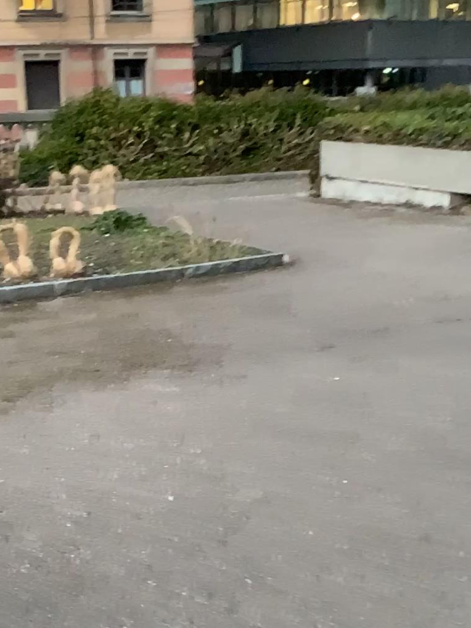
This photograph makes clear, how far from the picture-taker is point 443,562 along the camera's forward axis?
2924 mm

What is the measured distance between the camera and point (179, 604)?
2.71 meters

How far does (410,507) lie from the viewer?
3.30m

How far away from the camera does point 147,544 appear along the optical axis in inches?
120

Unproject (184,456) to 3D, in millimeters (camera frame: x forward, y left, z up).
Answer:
(3726, 195, -548)

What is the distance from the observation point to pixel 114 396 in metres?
4.40

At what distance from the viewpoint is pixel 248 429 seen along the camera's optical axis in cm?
399

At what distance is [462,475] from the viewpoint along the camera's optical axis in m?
3.54

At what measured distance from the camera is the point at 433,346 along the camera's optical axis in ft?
16.5

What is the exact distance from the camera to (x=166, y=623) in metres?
2.62
